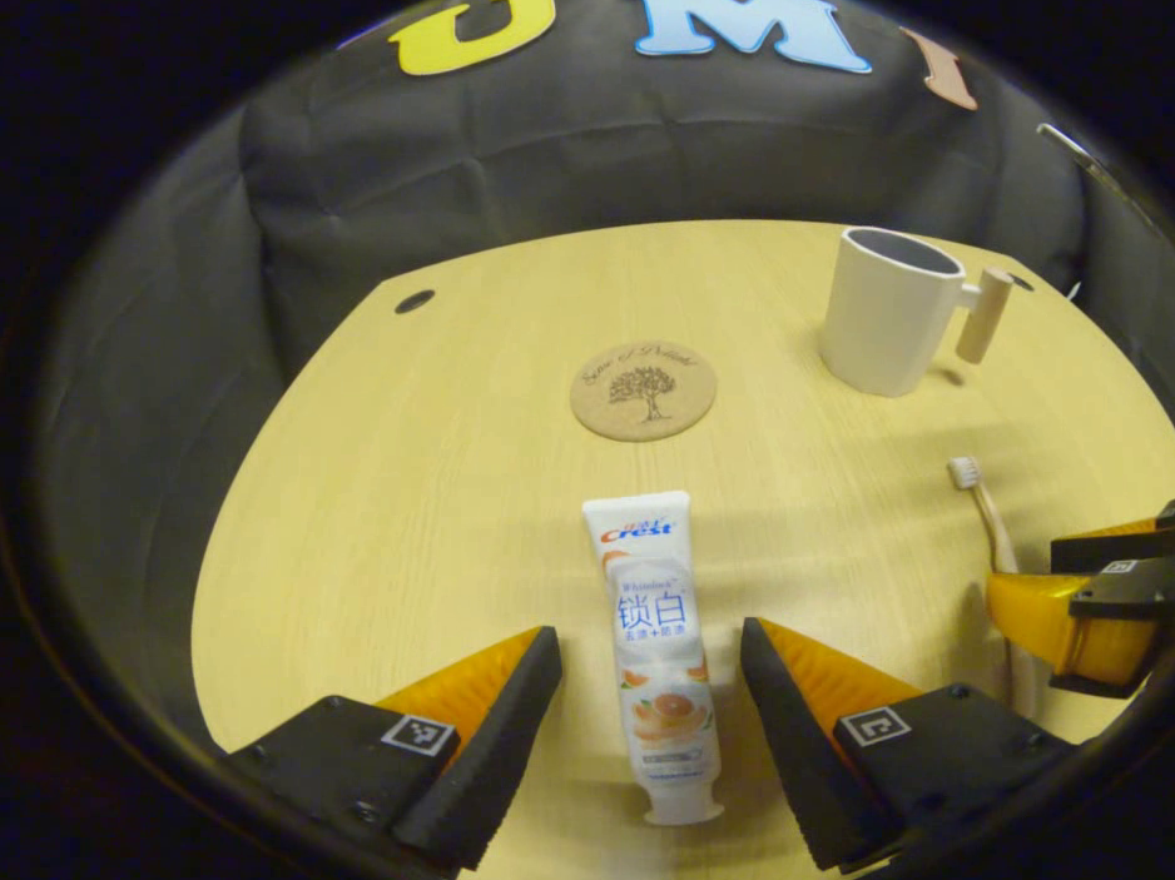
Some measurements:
Operator: Suppose the white toothpaste tube stays put and the cup gets nudged away from it. Seen from the camera, does the cup slide left or right?
Robot: right
Operator: What sign is the cup's horizontal offset from centre if leftward counts as positive, negative or positive?
Robot: negative
Operator: If the photo were a map with north at the top, would the white toothpaste tube be north of the cup?
Robot: no
